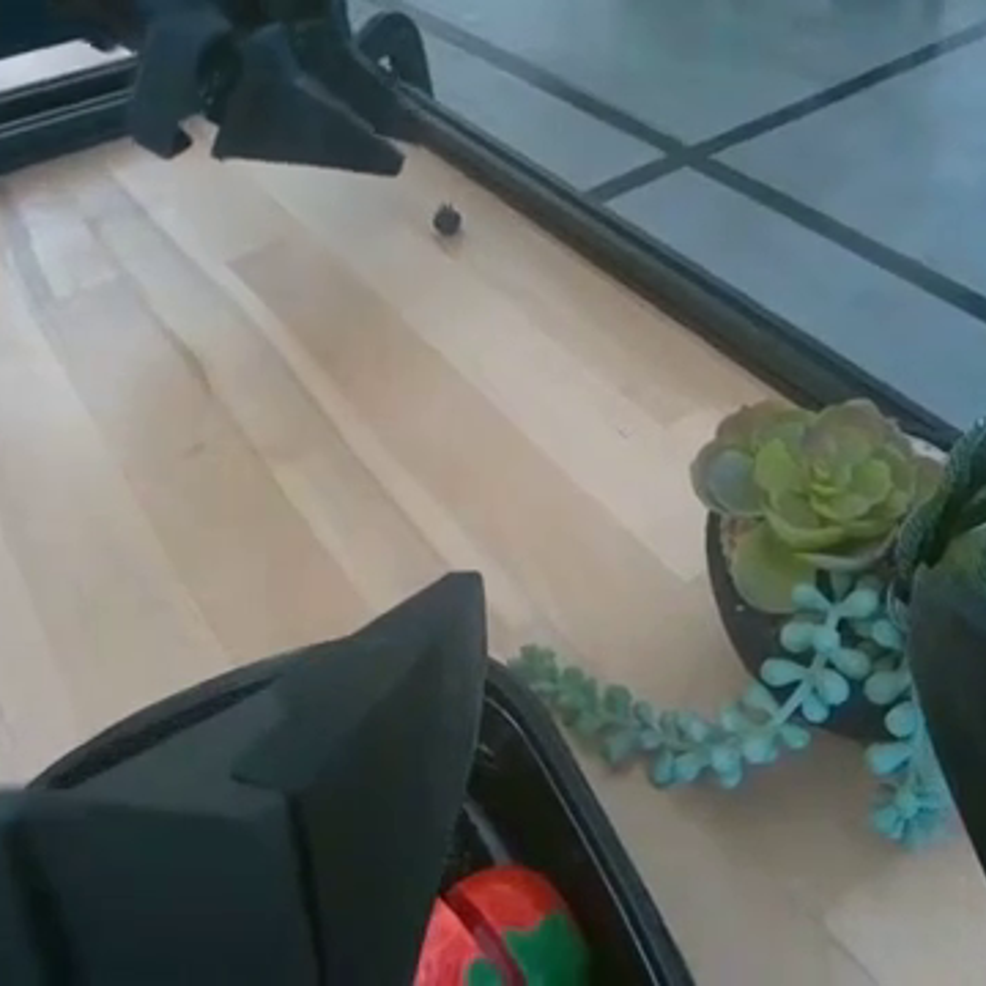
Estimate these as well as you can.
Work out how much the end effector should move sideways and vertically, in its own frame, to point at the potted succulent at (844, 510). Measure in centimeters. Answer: The gripper should go 5.1 cm to the right and 3.4 cm down.
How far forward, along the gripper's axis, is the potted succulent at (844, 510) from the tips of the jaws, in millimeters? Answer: Approx. 126 mm.
